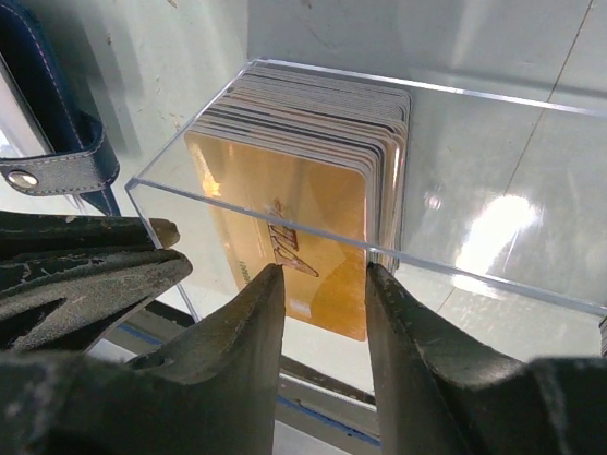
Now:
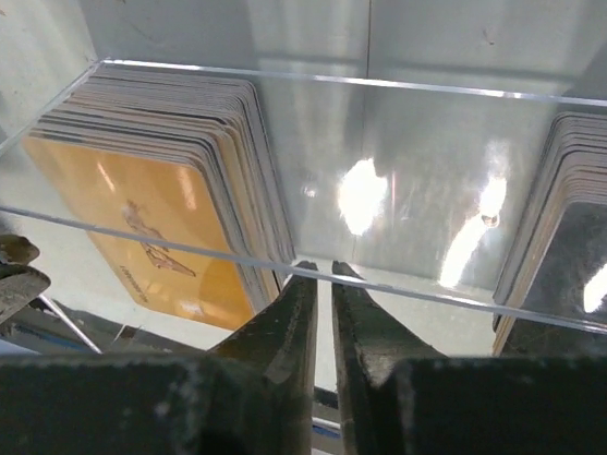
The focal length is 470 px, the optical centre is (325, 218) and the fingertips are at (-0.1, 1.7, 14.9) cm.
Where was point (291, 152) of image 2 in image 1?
[425, 162]
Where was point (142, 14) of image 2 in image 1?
[325, 20]
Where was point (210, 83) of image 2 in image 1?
[371, 91]
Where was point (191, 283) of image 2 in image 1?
[310, 283]
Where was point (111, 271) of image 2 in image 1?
[227, 265]
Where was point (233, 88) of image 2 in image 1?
[395, 98]
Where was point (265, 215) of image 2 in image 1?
[394, 222]
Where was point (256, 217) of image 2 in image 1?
[391, 224]
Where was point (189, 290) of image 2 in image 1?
[305, 290]
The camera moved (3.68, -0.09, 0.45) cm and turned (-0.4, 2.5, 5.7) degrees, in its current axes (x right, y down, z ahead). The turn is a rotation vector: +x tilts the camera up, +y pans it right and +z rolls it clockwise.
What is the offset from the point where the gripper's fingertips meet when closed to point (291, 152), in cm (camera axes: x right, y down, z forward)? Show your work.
Match in image 1: (425, 162)
Lens distortion: small
Without the rotation = (425, 162) rotated by (0.4, -2.5, -5.7) degrees = (398, 151)
Parallax in x = 398 - 291 = 107 px
Pixels from centre = 398 - 325 = 73 px
Depth = (focal length * move right - pixels from centre * move ahead) / parallax = (470 * 3.68 - 73 * 0.45) / 107 = (1729.6 - 32.85) / 107 = 1696.75 / 107 = 15.9 cm
Right of the camera = (x - centre x) * depth / focal length = (291 - 325) * 15.9 / 470 = -1.2 cm
Down from the camera = (y - centre y) * depth / focal length = (152 - 218) * 15.9 / 470 = -2.2 cm
From the fingertips = (right, down, depth) - fingertips = (-1.2, -2.2, 15.9) - (-0.1, 1.7, 14.9) = (-1.1, -3.9, 1.0) cm
Is that point where the fingertips would close? no
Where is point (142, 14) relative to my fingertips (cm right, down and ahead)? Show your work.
Match in image 1: (325, 20)
Lens distortion: small
Without the rotation = (325, 20) rotated by (0.4, -2.5, -5.7) degrees = (285, 18)
Parallax in x = 285 - 142 = 143 px
Pixels from centre = 285 - 325 = -40 px
Depth = (focal length * move right - pixels from centre * move ahead) / parallax = (470 * 3.68 - (-40) * 0.45) / 143 = (1729.6 - (-18)) / 143 = 1747.6 / 143 = 12.2 cm
Right of the camera = (x - centre x) * depth / focal length = (142 - 325) * 12.2 / 470 = -4.8 cm
Down from the camera = (y - centre y) * depth / focal length = (14 - 218) * 12.2 / 470 = -5.3 cm
From the fingertips = (right, down, depth) - fingertips = (-4.8, -5.3, 12.2) - (-0.1, 1.7, 14.9) = (-4.7, -7.0, -2.7) cm
Is that point where the fingertips would close? no
